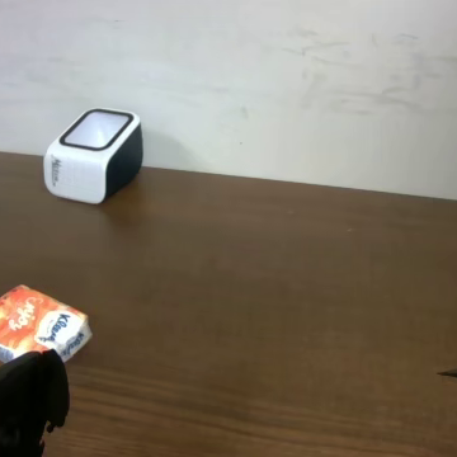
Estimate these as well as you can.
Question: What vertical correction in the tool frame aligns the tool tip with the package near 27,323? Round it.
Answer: 12cm down

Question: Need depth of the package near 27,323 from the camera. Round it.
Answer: About 30cm

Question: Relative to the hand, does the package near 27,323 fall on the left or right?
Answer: Left

